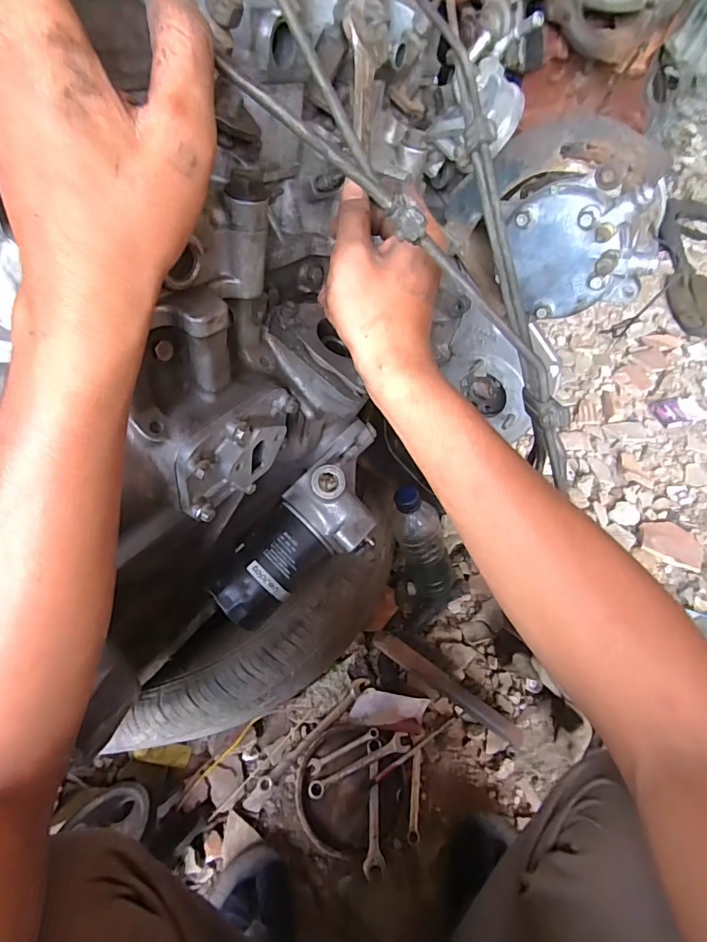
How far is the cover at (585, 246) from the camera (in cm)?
42.5
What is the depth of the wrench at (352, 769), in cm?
61.1
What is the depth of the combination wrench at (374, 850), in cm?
58.6
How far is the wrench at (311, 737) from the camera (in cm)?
63.1
